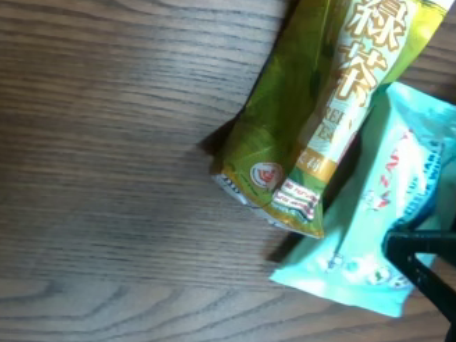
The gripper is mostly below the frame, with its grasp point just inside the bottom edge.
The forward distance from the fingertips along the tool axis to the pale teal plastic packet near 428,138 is 5.2 in.
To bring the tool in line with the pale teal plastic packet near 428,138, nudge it right.
